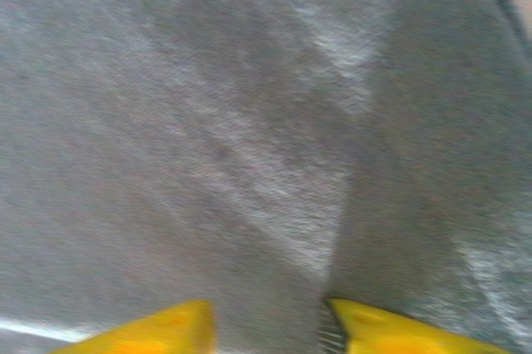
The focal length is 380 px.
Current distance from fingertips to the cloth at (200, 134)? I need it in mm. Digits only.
48
